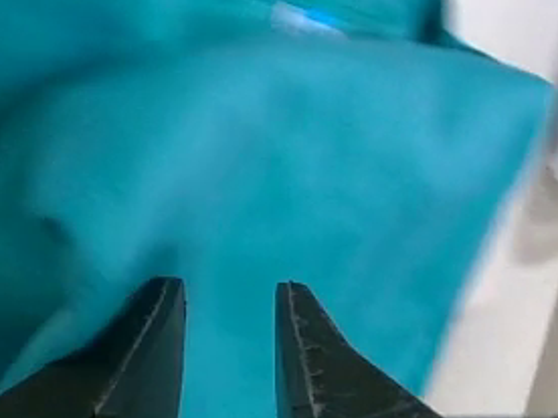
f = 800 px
What's the z-distance of the point at (316, 77) from the camera? [millimetres] Leave out the unit.
Answer: 193
What's the distance to the point at (77, 223) from the camera position? [millimetres] Leave out the unit.
Answer: 137
Give me the range from the camera to the point at (154, 320). [millimetres] Leave out the unit.
Answer: 122
